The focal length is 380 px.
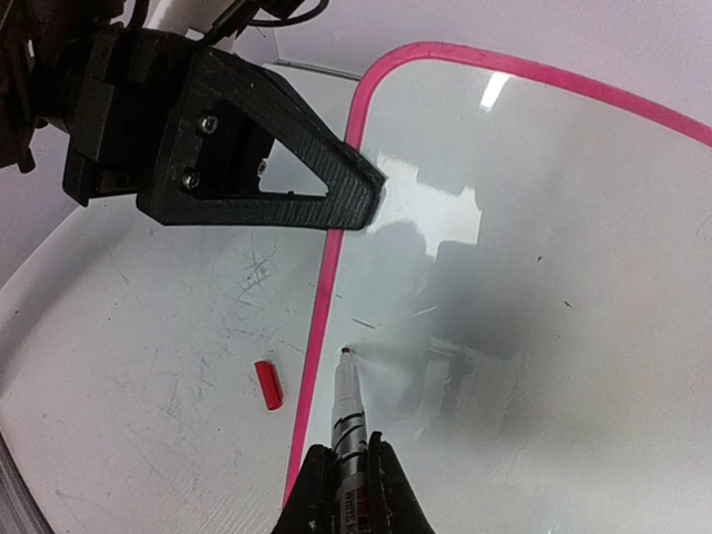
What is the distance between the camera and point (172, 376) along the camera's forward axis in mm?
316

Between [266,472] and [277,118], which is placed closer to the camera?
[277,118]

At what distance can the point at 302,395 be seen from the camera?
5.97 inches

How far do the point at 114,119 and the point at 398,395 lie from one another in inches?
5.49

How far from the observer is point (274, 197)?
129mm

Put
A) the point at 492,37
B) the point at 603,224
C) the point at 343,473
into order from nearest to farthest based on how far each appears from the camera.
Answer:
the point at 343,473 → the point at 603,224 → the point at 492,37

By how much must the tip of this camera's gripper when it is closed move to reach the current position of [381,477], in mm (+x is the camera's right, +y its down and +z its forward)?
(5, -6, -20)

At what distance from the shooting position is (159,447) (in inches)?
10.91

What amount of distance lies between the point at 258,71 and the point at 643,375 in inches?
7.03

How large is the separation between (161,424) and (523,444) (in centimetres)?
29.0

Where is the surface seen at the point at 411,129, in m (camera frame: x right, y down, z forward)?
(0.020, -0.043, 0.113)

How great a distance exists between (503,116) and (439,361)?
83 mm

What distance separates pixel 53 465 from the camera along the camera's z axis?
0.264 meters

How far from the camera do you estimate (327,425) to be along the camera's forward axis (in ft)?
0.494

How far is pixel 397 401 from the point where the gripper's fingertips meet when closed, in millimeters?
46

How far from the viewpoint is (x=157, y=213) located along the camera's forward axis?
129 millimetres

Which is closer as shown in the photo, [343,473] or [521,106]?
[343,473]

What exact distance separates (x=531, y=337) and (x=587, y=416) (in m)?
0.041

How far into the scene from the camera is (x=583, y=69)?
380mm

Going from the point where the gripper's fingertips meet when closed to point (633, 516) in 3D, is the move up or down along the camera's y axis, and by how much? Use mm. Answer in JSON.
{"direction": "down", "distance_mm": 61}

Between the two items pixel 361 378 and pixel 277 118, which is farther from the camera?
pixel 361 378

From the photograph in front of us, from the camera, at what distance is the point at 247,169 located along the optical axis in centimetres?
15.1

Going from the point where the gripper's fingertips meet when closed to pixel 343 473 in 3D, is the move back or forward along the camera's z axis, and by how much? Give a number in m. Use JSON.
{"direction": "back", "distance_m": 0.017}

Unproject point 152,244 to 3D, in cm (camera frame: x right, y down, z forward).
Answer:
(-23.0, -2.8, 41.4)

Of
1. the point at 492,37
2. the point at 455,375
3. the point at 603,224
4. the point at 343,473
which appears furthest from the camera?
the point at 492,37

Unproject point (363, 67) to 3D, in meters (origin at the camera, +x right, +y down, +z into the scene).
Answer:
(0.027, -0.345, 0.601)

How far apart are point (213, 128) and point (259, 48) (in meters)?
0.661
